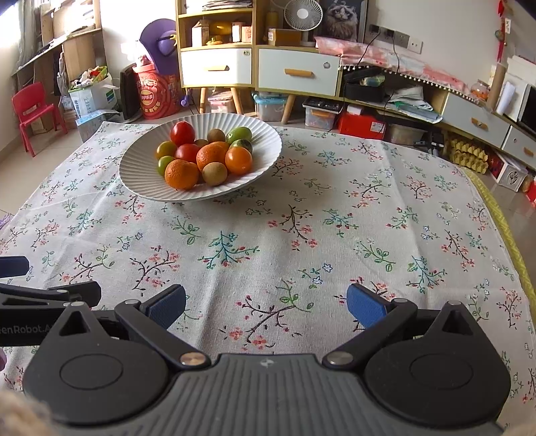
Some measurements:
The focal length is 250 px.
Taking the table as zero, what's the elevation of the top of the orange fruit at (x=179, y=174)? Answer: About 5.3 cm
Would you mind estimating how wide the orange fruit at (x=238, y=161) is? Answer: About 3.0 cm
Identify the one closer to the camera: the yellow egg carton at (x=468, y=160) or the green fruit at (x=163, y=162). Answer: The green fruit
